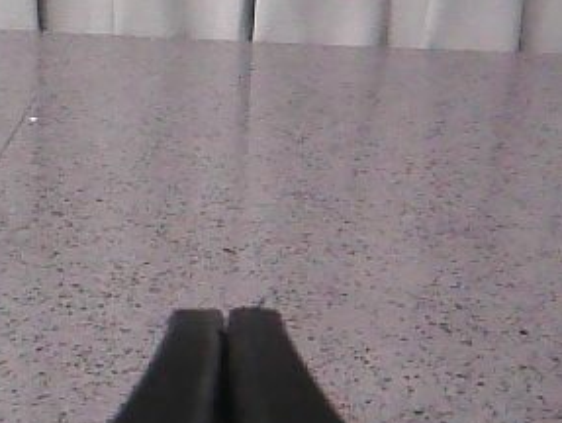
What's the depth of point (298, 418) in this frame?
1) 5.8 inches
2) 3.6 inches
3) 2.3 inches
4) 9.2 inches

2

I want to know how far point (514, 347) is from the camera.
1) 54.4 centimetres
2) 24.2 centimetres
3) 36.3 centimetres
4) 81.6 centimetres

3

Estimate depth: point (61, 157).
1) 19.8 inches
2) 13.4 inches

1

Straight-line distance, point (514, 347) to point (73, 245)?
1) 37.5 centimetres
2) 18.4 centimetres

2

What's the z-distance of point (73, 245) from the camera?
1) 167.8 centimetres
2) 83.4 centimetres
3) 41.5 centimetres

3

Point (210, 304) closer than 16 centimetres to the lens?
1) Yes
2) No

2

